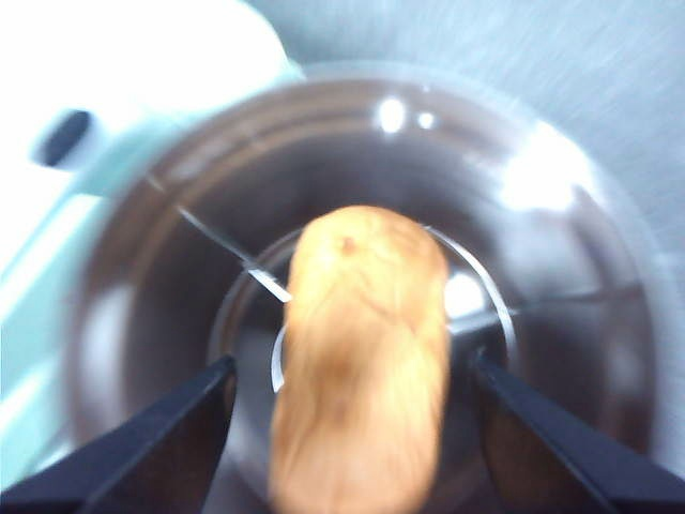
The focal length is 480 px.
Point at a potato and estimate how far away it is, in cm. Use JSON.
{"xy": [358, 420], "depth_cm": 11.9}
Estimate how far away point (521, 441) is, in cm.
9.1
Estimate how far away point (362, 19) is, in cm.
29.9
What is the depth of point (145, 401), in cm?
14.8
